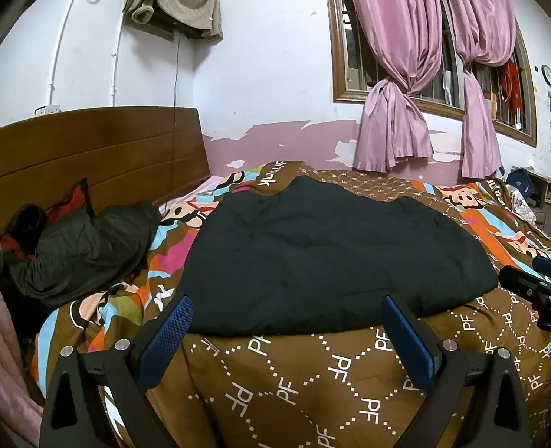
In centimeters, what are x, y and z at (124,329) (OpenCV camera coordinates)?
(-21.1, 14.3, 23.9)

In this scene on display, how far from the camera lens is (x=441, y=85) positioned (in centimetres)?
100.3

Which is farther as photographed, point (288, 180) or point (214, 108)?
point (214, 108)

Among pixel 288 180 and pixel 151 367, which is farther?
pixel 288 180

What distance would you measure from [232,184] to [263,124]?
1.593 ft

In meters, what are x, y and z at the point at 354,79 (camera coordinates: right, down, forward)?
(0.482, -0.910, 1.147)

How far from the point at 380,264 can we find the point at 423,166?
1.29 metres

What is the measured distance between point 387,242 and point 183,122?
125.7 cm

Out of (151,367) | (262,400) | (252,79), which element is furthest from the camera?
(252,79)

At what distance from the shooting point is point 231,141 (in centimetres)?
140.4

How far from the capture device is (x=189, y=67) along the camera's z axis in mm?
1180

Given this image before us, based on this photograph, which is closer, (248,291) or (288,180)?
(248,291)

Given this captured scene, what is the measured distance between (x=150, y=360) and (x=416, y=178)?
1523mm

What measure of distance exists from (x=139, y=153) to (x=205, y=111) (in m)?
0.69

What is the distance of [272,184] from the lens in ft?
3.21

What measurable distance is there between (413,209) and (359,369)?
36.8 centimetres

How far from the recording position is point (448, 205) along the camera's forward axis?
61.2cm

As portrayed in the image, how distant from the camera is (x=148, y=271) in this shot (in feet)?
1.37

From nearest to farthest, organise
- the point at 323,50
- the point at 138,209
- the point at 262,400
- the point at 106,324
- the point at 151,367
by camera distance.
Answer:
the point at 151,367 → the point at 262,400 → the point at 106,324 → the point at 138,209 → the point at 323,50

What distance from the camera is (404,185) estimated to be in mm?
863

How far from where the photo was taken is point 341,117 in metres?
1.20

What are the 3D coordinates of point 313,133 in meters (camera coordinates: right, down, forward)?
(0.224, -0.549, 1.278)

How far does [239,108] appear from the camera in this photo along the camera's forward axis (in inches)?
51.32
